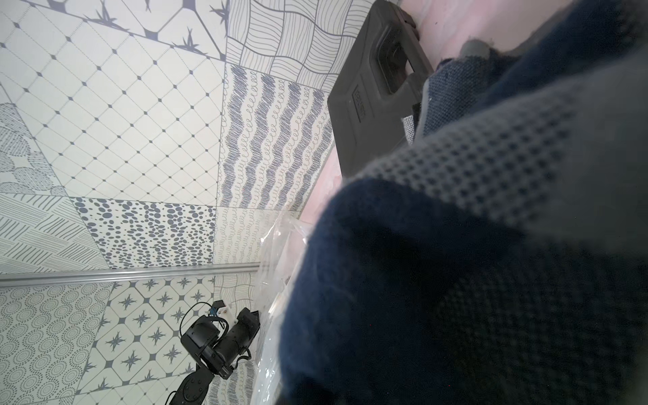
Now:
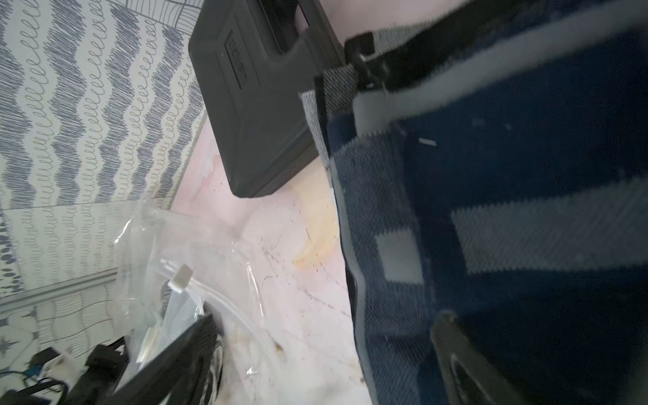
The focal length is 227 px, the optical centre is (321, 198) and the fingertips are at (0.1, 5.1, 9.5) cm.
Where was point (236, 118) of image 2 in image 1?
[355, 143]
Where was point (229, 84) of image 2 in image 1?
[352, 120]
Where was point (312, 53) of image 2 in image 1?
[413, 89]
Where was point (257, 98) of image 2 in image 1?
[371, 126]
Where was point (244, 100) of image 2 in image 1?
[362, 129]
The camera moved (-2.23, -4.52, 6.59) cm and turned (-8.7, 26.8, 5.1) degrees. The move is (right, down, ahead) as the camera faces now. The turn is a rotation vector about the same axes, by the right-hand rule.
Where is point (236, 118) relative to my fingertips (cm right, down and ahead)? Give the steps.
In image 1: (355, 143)
Lens distortion: small
Corrected for the turn = (355, 143) rotated by (8.7, -26.8, -5.1) degrees = (237, 102)
Disparity in y = 102 - 118 = -16 px
Pixels from centre = 102 - 198 = -96 px
Depth = (focal length * move down - pixels from centre * move ahead) / disparity = (227 * (-4.52) - (-96) * 6.59) / (-16) = (-1026.04 - (-632.64)) / (-16) = -393.4 / (-16) = 24.6 cm
Right of the camera ~ -9.1 cm
Down from the camera ~ -8.0 cm
From the fingertips = (right, down, depth) - fingertips = (-9.1, -8.0, 24.6) - (0.1, 5.1, 9.5) = (-9.2, -13.1, 15.1) cm
If I closed now, would that point be between the fingertips? no
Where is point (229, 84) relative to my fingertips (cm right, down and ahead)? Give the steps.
In image 1: (352, 120)
Lens distortion: small
Corrected for the turn = (352, 120) rotated by (8.7, -26.8, -5.1) degrees = (231, 75)
Disparity in y = 75 - 84 = -9 px, too small to triangulate
Depth by eye ~ 25.9 cm
Right of the camera ~ -10.5 cm
Down from the camera ~ -12.2 cm
From the fingertips = (right, down, depth) - fingertips = (-10.5, -12.2, 25.9) - (0.1, 5.1, 9.5) = (-10.6, -17.3, 16.4) cm
If I closed now, would that point be between the fingertips? no
